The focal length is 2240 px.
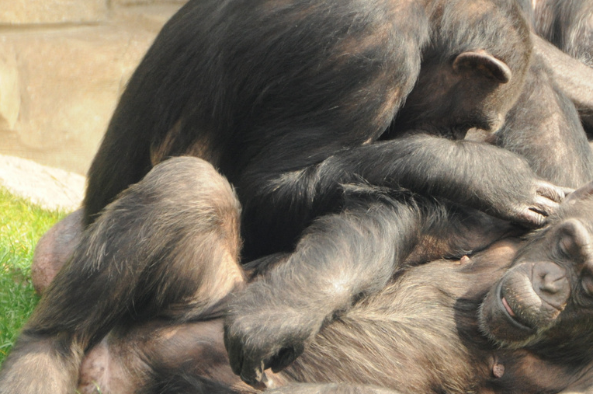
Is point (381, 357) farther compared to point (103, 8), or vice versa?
point (103, 8)

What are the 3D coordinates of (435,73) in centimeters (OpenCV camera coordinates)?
(49, -43, 781)

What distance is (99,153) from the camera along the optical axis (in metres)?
8.63

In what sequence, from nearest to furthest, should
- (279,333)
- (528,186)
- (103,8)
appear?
(279,333), (528,186), (103,8)

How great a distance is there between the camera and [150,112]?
314 inches

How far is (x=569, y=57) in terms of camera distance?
973 centimetres

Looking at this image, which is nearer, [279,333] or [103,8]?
[279,333]

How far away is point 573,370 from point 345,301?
88 cm

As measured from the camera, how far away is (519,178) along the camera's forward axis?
7.71m

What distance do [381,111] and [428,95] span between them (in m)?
0.46

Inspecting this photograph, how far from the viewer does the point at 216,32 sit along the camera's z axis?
7622mm

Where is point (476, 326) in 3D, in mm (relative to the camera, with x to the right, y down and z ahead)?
(588, 425, 7307)

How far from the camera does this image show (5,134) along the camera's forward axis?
17568mm

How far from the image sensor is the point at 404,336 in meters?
7.26

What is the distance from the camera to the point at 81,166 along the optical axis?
18.4 metres

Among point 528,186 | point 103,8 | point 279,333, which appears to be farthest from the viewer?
point 103,8

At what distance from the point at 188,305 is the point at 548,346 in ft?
3.84

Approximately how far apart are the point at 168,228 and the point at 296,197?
2.54ft

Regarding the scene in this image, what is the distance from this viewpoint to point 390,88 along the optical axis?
742 cm

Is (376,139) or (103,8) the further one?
(103,8)

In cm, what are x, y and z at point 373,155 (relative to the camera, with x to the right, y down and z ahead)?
(26, -14, 753)

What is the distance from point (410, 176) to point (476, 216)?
0.58 metres

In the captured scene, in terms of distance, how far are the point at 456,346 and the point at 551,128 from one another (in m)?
1.48
